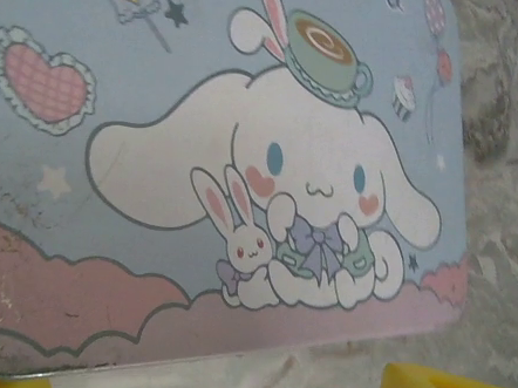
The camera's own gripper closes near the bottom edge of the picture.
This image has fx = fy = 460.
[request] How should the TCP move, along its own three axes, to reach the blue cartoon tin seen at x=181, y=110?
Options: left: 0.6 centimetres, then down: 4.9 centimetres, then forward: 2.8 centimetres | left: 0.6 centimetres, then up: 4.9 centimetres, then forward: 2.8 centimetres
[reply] left: 0.6 centimetres, then up: 4.9 centimetres, then forward: 2.8 centimetres
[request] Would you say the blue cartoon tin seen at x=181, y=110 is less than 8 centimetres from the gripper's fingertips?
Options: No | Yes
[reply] Yes
